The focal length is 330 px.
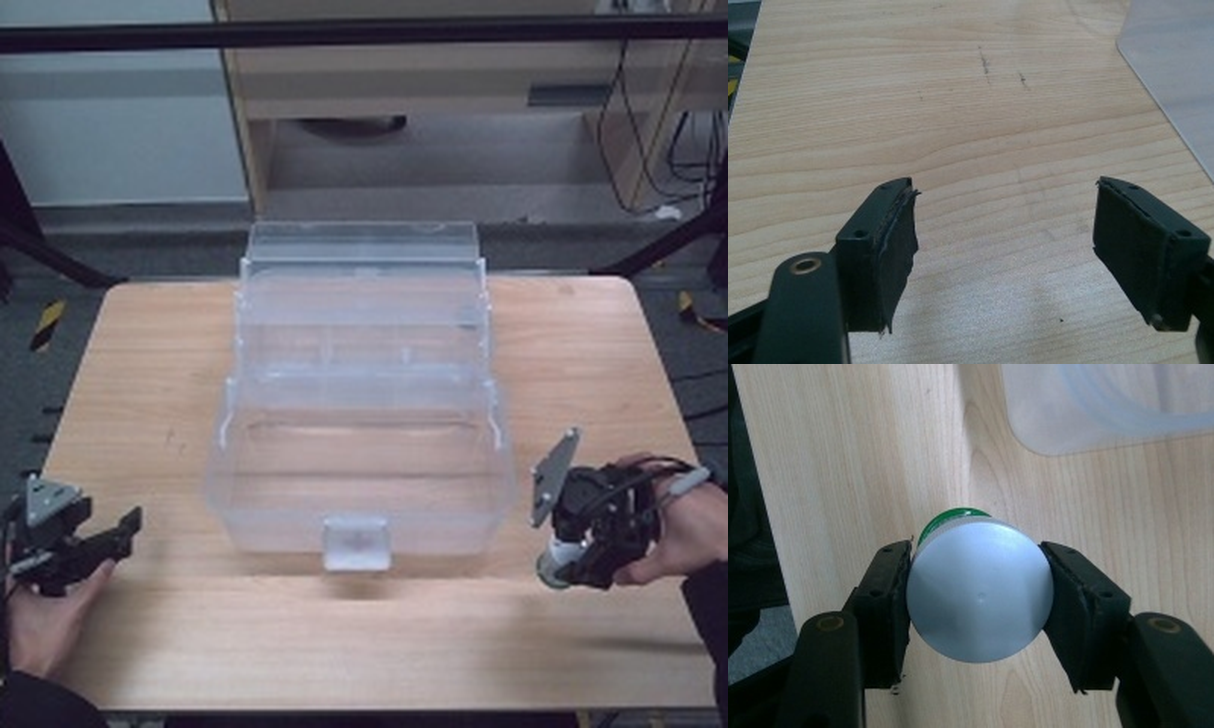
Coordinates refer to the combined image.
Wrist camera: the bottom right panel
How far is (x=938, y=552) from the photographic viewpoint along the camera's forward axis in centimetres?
8.2

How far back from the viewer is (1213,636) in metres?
0.241

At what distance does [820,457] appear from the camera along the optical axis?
19.3cm

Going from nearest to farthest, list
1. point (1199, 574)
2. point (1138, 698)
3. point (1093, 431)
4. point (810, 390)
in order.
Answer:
point (1138, 698) → point (810, 390) → point (1093, 431) → point (1199, 574)

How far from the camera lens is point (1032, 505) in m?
0.213

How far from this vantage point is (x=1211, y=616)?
0.239 m

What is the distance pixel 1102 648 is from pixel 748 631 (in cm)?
49.2

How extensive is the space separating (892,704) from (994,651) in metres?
0.162

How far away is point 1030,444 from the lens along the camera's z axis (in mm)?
208

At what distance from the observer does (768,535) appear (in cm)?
30.8

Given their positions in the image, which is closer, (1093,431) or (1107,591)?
(1107,591)

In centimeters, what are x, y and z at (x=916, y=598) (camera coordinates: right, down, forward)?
(-1.4, 1.3, 8.4)

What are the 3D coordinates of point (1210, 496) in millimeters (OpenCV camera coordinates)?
(156, -32, 228)

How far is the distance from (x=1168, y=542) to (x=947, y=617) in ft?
0.653

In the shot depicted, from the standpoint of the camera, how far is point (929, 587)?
8.3 centimetres

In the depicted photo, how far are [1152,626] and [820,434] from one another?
19.5 cm

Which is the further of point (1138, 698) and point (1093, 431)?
point (1093, 431)
